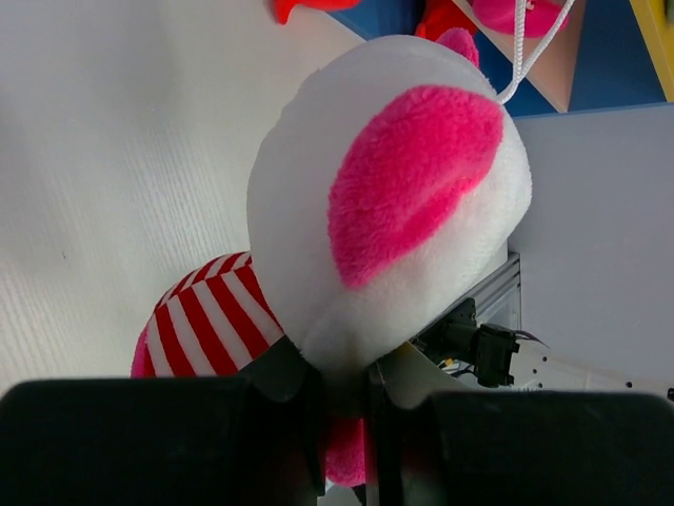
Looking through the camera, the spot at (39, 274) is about 30.0 centimetres away.
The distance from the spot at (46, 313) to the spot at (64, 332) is 2.0 centimetres.
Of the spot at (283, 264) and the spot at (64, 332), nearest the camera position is the spot at (283, 264).
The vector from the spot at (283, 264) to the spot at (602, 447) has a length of 6.9 centimetres.
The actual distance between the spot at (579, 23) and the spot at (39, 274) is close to 74.9 centimetres.
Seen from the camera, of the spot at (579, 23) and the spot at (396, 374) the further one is the spot at (579, 23).
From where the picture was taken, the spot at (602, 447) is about 3.0 centimetres away.
